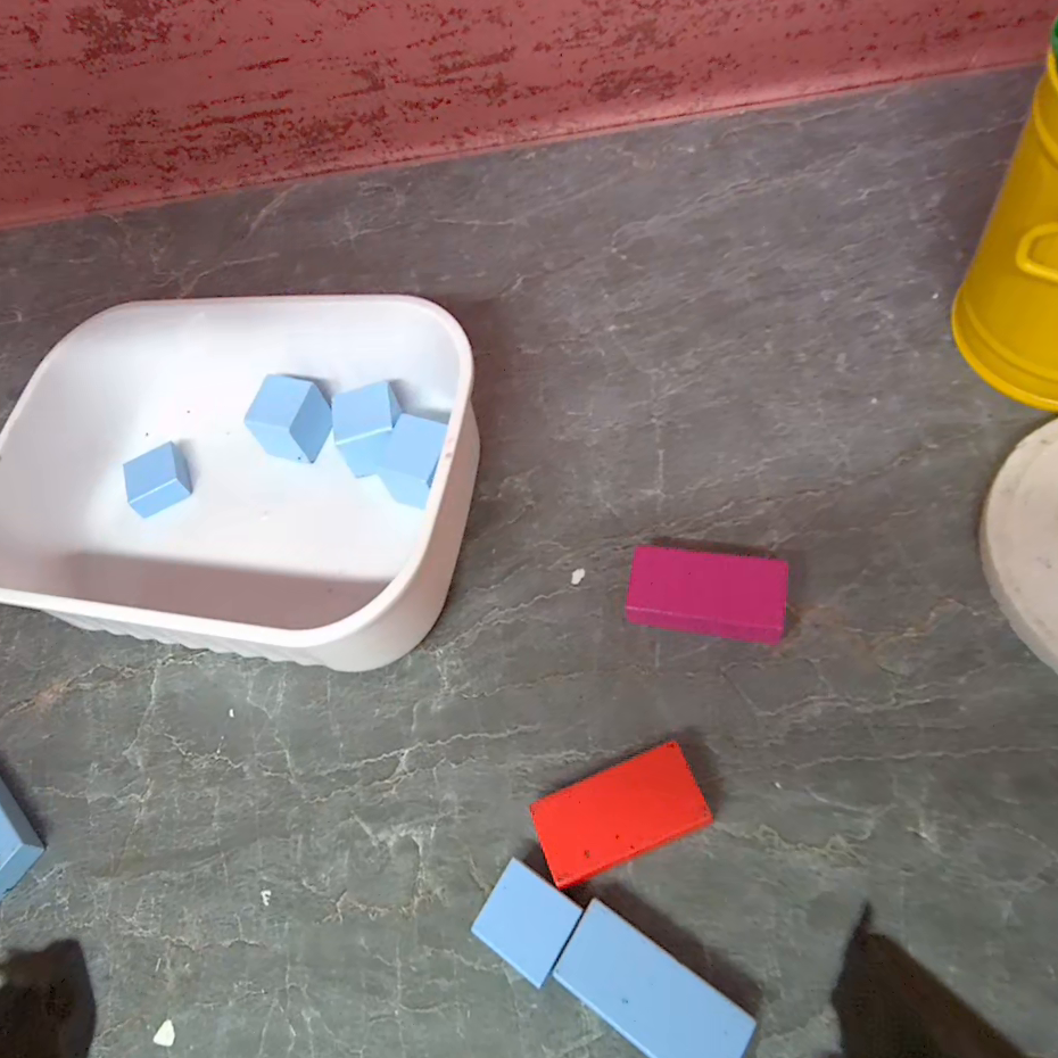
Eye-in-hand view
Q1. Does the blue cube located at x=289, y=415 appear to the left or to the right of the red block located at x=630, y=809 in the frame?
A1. left

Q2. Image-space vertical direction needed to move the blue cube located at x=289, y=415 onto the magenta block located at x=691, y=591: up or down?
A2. down

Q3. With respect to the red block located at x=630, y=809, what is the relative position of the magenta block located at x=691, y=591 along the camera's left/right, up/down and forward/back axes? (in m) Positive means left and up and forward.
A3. [-0.031, +0.073, +0.031]

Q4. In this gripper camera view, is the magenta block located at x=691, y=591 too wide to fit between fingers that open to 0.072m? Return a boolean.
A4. False

